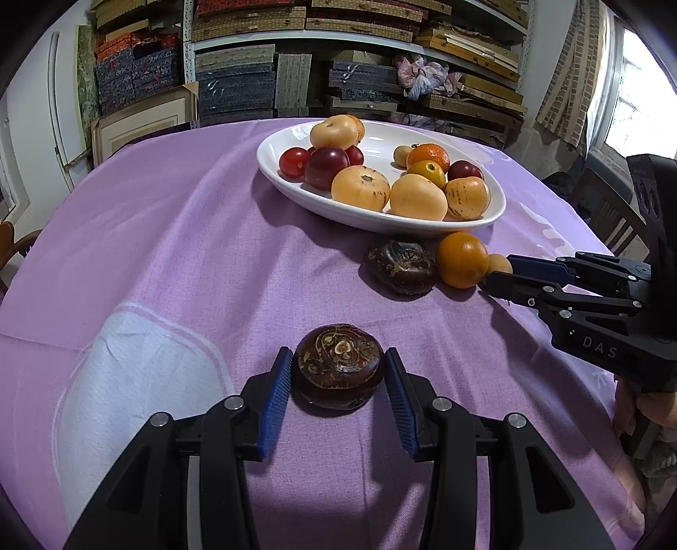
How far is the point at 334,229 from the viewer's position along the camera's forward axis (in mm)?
195

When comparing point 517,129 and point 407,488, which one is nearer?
point 407,488

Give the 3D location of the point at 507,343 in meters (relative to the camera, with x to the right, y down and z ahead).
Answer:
(0.112, 0.037, 0.145)

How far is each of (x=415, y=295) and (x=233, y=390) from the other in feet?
0.399

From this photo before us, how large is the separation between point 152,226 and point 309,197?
0.512 ft

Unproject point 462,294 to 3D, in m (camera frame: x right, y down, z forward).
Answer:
(0.086, 0.004, 0.169)

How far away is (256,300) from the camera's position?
0.149 m

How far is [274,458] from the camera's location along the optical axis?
0.315 feet

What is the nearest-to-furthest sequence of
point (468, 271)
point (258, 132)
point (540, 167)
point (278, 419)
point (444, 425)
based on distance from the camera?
point (444, 425) → point (278, 419) → point (468, 271) → point (258, 132) → point (540, 167)

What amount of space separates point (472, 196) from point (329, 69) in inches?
50.26

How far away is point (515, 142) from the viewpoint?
4.208 ft

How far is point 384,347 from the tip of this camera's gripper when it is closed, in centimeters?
2.7

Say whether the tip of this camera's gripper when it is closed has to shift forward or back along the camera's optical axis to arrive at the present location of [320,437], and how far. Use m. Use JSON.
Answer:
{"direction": "back", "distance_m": 0.026}

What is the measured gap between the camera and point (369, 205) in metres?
0.177

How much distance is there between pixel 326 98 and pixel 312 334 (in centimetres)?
143.2

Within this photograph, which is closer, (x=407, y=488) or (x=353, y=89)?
(x=407, y=488)

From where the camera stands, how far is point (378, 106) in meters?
1.112

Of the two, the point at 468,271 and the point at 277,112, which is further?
the point at 277,112

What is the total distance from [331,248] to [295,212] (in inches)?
2.12

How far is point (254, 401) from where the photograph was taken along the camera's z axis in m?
0.081

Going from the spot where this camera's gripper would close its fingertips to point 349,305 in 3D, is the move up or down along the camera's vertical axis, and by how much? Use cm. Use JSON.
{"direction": "up", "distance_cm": 2.4}

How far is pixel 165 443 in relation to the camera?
53 millimetres

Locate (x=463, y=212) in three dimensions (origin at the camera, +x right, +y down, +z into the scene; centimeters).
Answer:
(10.5, -6.4, 19.5)

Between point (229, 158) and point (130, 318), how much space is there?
0.202 m

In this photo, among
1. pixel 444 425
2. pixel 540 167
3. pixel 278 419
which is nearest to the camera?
pixel 444 425

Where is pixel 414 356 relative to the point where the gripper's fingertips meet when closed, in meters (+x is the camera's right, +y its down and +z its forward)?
(0.041, 0.003, 0.005)

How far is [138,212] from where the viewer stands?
20.6 centimetres
